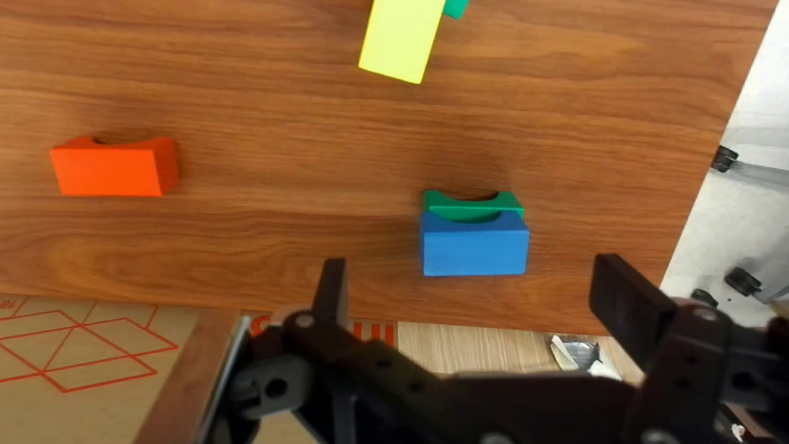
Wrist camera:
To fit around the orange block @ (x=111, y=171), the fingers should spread 3 centimeters.
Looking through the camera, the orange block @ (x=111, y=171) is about 27 centimeters away.
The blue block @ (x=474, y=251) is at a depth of 28 centimeters.
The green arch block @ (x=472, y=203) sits 30 centimeters from the camera.
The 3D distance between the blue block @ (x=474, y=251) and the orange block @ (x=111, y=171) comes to 23 centimeters.
